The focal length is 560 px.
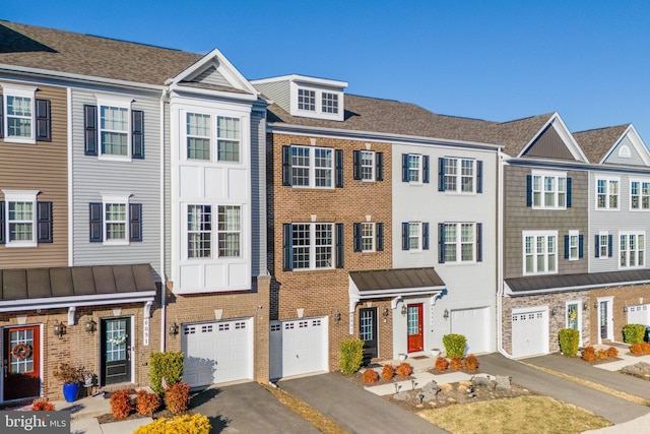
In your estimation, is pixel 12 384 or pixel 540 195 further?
pixel 540 195

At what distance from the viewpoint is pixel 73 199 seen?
58.4ft

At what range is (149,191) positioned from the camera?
18953 mm

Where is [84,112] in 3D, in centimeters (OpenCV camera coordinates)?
(-776, -338, 1794)

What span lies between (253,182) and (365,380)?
8677mm

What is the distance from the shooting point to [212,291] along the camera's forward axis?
19.5m

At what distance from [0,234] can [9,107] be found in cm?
388

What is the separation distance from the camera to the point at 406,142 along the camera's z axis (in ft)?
81.6

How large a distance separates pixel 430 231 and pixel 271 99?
934cm

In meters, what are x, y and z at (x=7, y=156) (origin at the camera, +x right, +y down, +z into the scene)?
(-9.67, -1.86, 16.92)

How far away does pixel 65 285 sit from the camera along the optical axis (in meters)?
17.2

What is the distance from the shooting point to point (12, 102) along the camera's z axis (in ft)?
55.8

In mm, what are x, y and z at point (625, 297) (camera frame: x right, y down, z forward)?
(16987, 4541, 31438)

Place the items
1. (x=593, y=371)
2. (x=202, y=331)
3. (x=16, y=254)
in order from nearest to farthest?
(x=16, y=254) < (x=202, y=331) < (x=593, y=371)

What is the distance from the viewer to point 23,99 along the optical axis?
17.2 m

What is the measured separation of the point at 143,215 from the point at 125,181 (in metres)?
1.30

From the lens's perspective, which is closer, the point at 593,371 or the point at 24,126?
the point at 24,126

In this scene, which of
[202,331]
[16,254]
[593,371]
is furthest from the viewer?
[593,371]

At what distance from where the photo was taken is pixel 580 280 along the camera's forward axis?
95.5 feet

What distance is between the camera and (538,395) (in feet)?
68.1

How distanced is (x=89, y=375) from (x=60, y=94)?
29.6ft

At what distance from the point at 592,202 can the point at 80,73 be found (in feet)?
85.1

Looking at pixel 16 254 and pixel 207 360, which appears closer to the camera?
pixel 16 254
